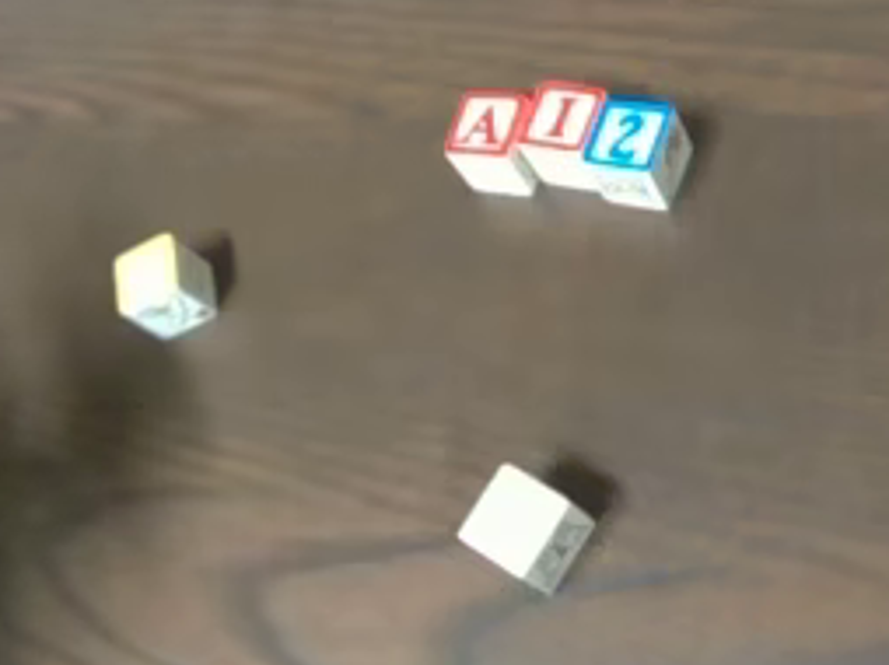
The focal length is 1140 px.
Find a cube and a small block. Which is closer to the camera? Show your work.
Cube: pixel (530, 530), depth ≈ 38.0 cm
Small block: pixel (162, 278), depth ≈ 48.9 cm
Depths: 38.0 < 48.9
Closer: cube
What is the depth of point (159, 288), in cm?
48.7
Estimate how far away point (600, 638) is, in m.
0.389
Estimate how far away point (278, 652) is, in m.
0.431
